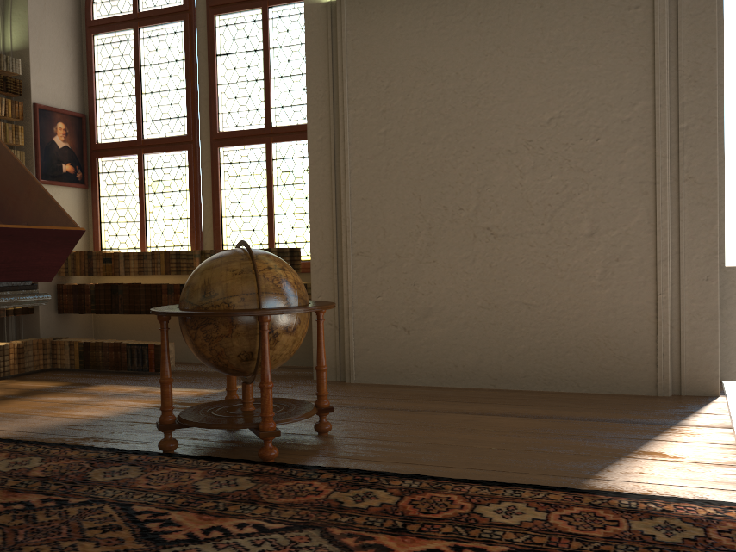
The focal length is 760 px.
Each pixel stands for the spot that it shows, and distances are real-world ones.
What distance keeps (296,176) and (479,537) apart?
647 cm

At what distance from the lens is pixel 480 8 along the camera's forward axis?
24.0 ft

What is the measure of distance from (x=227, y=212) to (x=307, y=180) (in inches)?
46.3

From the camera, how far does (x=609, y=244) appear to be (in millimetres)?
6904

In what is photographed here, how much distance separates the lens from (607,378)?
6947 millimetres

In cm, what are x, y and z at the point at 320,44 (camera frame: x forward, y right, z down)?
(810, -50, -244)

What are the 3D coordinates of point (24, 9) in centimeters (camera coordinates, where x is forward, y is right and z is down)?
(970, -426, -330)

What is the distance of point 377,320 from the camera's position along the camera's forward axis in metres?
7.84

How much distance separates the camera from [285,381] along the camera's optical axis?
8157mm

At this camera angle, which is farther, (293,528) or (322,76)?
(322,76)

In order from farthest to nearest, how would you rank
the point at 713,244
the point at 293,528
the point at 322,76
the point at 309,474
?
the point at 322,76, the point at 713,244, the point at 309,474, the point at 293,528

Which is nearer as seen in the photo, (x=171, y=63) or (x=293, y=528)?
(x=293, y=528)

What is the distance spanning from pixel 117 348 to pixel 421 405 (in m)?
4.19

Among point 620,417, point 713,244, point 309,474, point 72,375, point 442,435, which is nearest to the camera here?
point 309,474

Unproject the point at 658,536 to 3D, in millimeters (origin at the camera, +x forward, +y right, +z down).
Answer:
(3338, 1293, 1157)

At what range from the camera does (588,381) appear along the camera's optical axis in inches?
276

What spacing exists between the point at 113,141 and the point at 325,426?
6.35 meters

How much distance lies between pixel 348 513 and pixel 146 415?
3.32m

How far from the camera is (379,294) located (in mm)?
7821

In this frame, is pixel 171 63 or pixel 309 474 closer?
pixel 309 474

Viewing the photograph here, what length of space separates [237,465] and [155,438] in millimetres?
1183

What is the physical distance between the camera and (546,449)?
501cm

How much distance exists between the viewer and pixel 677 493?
4003mm
